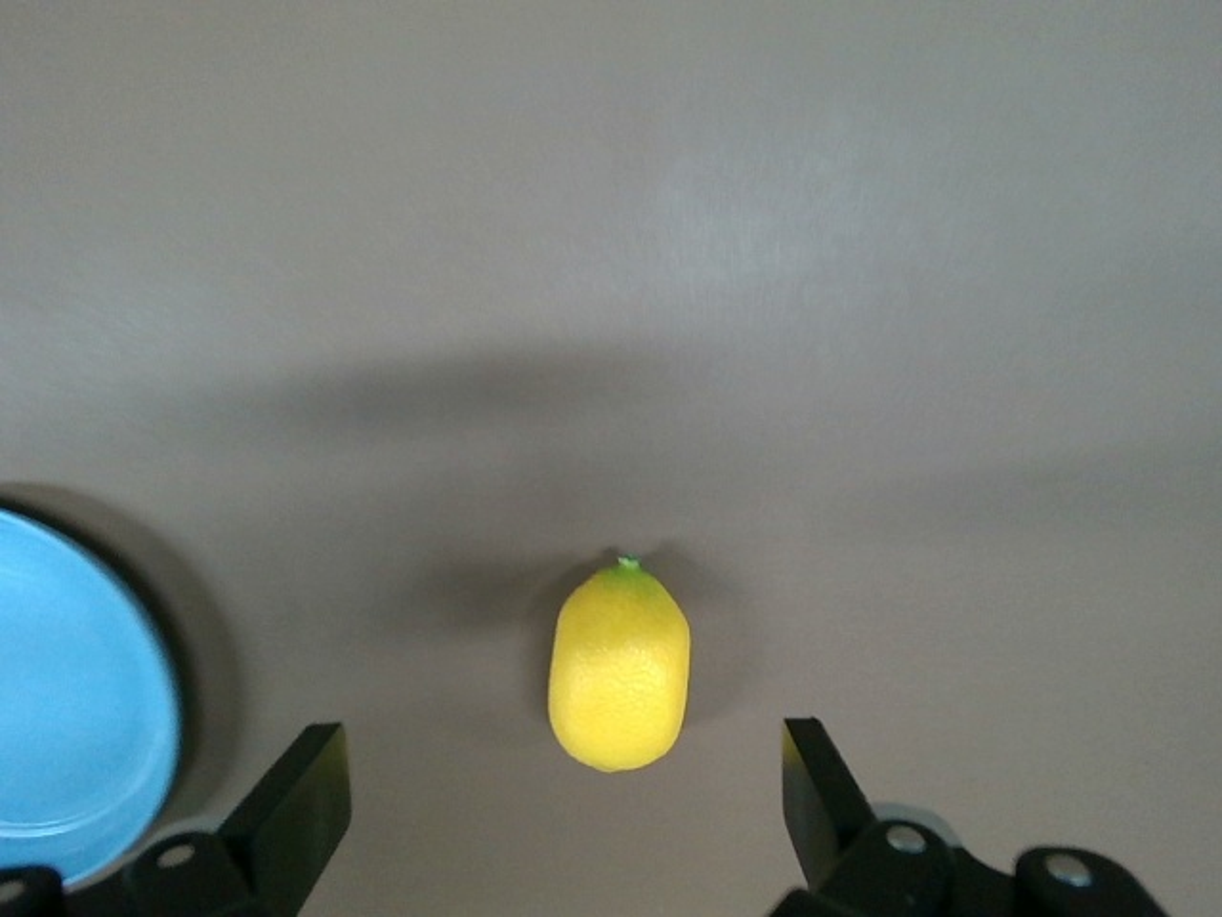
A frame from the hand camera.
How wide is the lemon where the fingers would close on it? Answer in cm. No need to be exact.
6 centimetres

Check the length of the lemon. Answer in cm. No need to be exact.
9 centimetres

